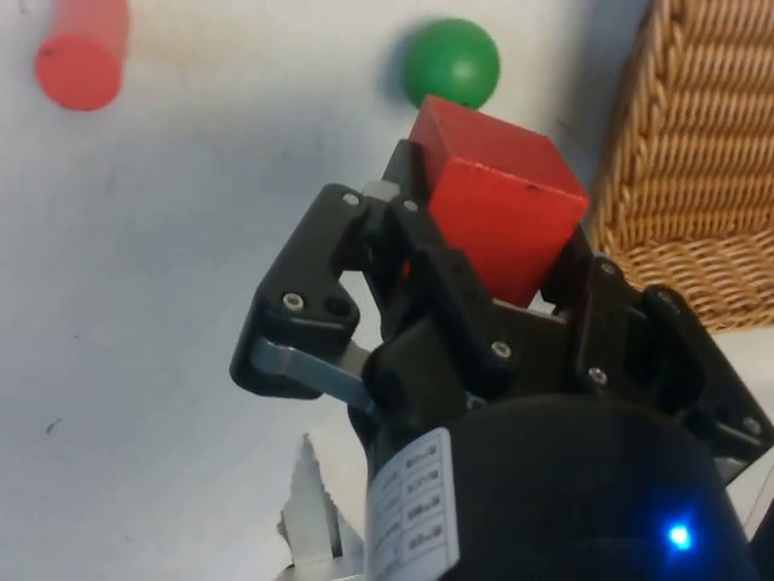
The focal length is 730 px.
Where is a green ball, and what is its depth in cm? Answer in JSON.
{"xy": [452, 59], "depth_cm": 31.0}
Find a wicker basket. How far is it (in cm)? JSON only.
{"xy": [683, 184], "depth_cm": 41.3}
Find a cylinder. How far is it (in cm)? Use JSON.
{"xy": [79, 63], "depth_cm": 25.6}
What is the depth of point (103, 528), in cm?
51.5
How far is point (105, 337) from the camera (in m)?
0.410
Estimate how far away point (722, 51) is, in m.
0.365
